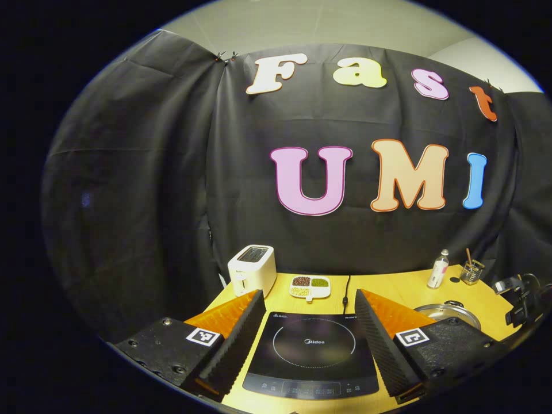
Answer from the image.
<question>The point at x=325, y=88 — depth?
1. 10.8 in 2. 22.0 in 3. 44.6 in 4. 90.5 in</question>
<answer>2</answer>
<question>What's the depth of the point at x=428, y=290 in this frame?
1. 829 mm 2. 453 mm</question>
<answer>2</answer>
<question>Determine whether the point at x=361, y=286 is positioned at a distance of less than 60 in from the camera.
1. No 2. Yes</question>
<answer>2</answer>
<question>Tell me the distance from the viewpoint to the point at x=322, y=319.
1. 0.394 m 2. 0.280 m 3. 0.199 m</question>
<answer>1</answer>
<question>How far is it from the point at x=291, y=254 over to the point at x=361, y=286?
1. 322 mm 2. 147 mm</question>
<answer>1</answer>
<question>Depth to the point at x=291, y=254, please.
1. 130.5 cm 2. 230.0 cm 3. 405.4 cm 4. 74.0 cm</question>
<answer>4</answer>
